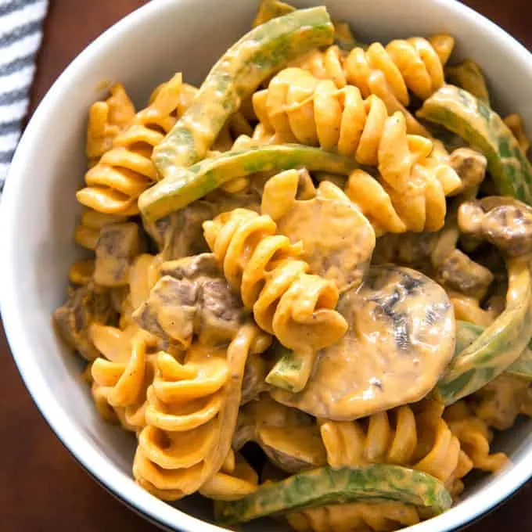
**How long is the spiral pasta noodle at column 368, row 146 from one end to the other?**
Around 2.0 inches long.

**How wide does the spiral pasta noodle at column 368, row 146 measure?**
It's about 0.8 inches across.

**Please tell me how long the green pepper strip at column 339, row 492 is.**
Around 2.0 inches long.

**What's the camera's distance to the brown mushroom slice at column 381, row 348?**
Close to 11.4 inches.

